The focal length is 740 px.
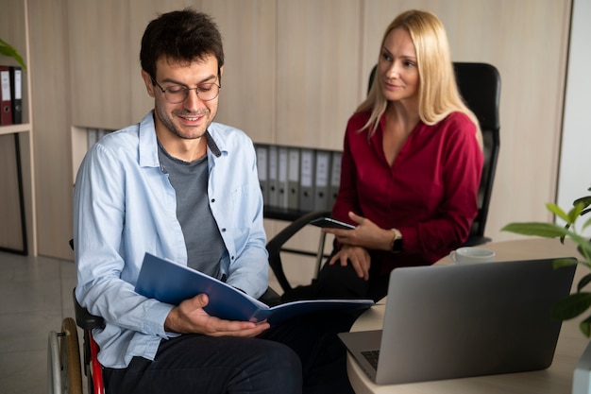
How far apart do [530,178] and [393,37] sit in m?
1.10

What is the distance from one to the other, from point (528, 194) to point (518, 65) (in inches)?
20.9

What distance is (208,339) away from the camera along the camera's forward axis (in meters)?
1.58

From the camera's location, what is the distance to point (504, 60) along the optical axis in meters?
3.01

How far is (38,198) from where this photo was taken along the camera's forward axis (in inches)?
168

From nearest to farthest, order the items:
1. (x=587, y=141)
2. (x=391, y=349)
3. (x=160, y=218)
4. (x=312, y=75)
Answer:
(x=391, y=349) → (x=160, y=218) → (x=587, y=141) → (x=312, y=75)

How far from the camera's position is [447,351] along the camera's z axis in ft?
3.78

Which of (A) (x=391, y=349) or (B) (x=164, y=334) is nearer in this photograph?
(A) (x=391, y=349)

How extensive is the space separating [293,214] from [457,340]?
2495 mm

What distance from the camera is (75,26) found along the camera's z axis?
392 centimetres

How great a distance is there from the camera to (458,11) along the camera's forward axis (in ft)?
10.0

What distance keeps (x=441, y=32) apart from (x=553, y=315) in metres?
1.49

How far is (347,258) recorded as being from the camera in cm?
223

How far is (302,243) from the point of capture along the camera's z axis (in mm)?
3650

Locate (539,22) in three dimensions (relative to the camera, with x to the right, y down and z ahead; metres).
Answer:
(0.96, -0.69, 2.91)

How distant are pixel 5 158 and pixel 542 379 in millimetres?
3725

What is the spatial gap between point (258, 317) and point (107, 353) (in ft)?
1.14

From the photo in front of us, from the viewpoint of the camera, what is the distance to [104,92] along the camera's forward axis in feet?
12.9

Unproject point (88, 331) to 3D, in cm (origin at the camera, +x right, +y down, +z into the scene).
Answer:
(-47, 31, 169)

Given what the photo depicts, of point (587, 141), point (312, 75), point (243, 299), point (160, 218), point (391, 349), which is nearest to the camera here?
point (391, 349)

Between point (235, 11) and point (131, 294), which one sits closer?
point (131, 294)

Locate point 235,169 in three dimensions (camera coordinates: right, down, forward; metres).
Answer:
(-0.16, -0.07, 1.93)

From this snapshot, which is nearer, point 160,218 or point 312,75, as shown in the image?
point 160,218
